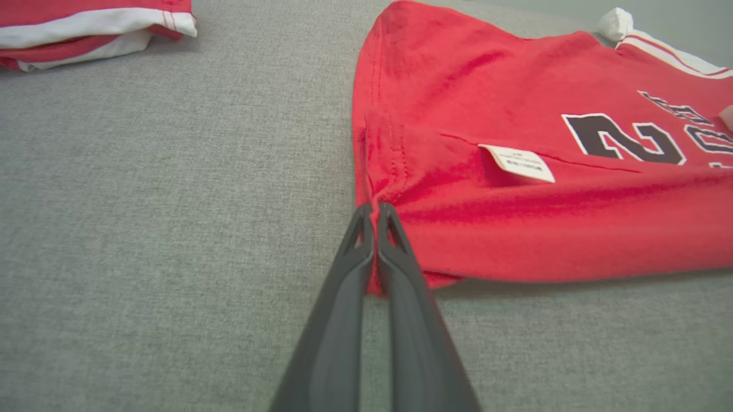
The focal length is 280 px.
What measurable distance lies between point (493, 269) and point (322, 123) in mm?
115

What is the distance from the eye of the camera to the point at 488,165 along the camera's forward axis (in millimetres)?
150

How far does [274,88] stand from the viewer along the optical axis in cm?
17.2

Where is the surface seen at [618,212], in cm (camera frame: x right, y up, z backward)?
(13.1, -0.7, -14.1)

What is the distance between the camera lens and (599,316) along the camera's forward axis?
0.394 ft

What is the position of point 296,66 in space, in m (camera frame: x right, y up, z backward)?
(-0.046, 0.089, -0.188)

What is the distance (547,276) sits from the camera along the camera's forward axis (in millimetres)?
122

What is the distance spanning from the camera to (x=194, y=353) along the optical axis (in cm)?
9.9

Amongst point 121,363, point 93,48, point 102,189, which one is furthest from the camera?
point 93,48

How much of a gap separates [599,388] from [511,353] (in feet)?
0.128

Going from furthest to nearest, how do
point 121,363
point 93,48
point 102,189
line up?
point 93,48 > point 102,189 > point 121,363

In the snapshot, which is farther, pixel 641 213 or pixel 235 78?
pixel 235 78

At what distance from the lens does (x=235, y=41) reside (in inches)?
7.85

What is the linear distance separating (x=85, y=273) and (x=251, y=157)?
82 mm

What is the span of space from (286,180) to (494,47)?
0.627 feet

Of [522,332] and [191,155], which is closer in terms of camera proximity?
[522,332]

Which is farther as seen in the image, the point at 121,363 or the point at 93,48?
the point at 93,48

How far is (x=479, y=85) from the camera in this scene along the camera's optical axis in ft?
0.625

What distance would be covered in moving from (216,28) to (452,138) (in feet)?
0.641

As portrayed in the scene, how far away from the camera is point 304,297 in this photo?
0.112m

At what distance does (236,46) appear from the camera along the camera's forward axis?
7.71 inches

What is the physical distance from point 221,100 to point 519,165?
170mm

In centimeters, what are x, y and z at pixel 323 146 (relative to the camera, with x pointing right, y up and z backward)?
(-2.2, 2.7, -15.1)
